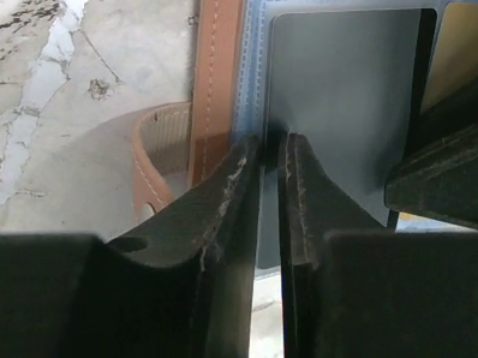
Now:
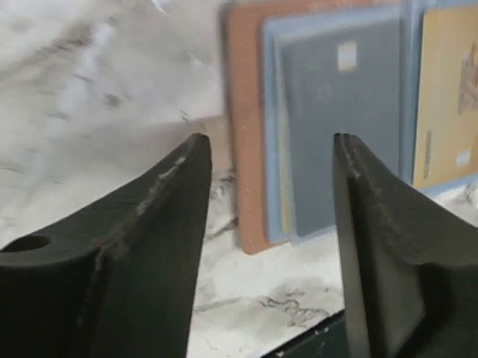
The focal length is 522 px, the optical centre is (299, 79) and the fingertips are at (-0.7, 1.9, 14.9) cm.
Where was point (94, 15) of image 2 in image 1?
out of view
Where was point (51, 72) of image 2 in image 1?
[9, 55]
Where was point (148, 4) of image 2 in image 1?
out of view
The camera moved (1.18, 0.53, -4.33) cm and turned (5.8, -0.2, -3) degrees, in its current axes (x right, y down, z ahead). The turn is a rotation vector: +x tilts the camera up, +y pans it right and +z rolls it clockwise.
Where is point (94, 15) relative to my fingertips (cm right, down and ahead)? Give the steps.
Match in image 1: out of view, so can't triangulate
Depth ≈ 16.1 cm
Right of the camera = (x - centre x) × depth / focal length = (94 - 299) × 16.1 / 522 = -6.3 cm
Down from the camera = (y - centre y) × depth / focal length = (15 - 79) × 16.1 / 522 = -2.0 cm
From the fingertips = (right, down, depth) - fingertips = (-6.3, -2.0, 16.1) - (-0.7, 1.9, 14.9) = (-5.6, -3.9, 1.2) cm
Between the fingers? no
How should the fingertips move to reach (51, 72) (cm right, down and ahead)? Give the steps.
Match in image 1: (9, 55)
Lens distortion: small
With the camera's turn undone = (9, 55) rotated by (-5.8, 0.2, 3) degrees = (12, 93)
Shift in x = 12 - 51 = -39 px
Pixels from centre = 12 - 299 = -287 px
Depth = (focal length × move right - pixels from centre × move ahead) / shift = (522 × 1.18 - (-287) × (-4.33)) / (-39) = (615.96 - 1242.71) / (-39) = -626.75 / (-39) = 16.1 cm
Right of the camera = (x - centre x) × depth / focal length = (51 - 299) × 16.1 / 522 = -7.6 cm
Down from the camera = (y - centre y) × depth / focal length = (72 - 79) × 16.1 / 522 = -0.2 cm
From the fingertips = (right, down, depth) - fingertips = (-7.6, -0.2, 16.1) - (-0.7, 1.9, 14.9) = (-6.9, -2.1, 1.2) cm
Between the fingers? no
